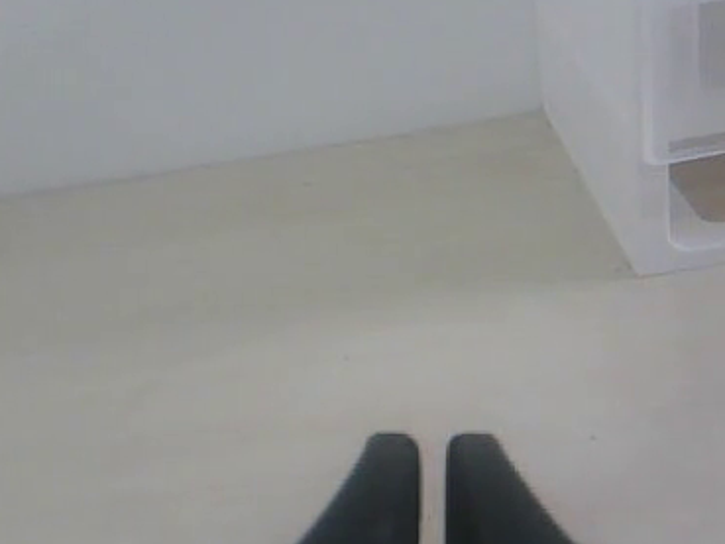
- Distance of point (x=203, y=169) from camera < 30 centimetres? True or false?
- False.
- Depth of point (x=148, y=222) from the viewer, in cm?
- Approx. 63.2 centimetres.
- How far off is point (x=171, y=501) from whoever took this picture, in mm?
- Approx. 407 millimetres.
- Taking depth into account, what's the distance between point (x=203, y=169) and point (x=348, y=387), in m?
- Approx. 0.286 metres.
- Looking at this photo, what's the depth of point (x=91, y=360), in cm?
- Approx. 50.8 centimetres.
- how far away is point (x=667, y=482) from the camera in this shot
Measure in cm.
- Approx. 36.3 centimetres.
